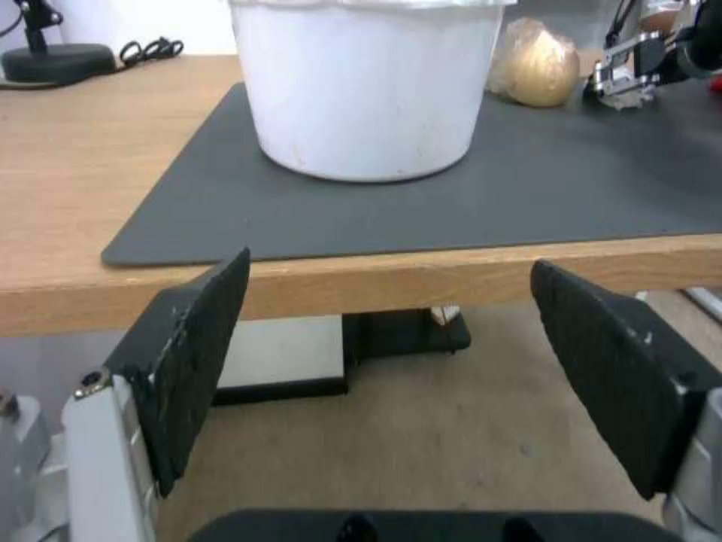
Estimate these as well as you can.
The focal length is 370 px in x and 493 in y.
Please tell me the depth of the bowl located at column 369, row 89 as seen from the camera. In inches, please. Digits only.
9.1
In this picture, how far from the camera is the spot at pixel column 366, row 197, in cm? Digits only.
25.8
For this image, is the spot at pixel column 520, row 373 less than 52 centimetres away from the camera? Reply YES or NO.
NO
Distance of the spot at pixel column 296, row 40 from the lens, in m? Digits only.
0.222
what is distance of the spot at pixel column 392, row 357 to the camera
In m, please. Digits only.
1.259
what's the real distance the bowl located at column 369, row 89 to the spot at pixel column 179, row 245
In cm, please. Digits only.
13.5
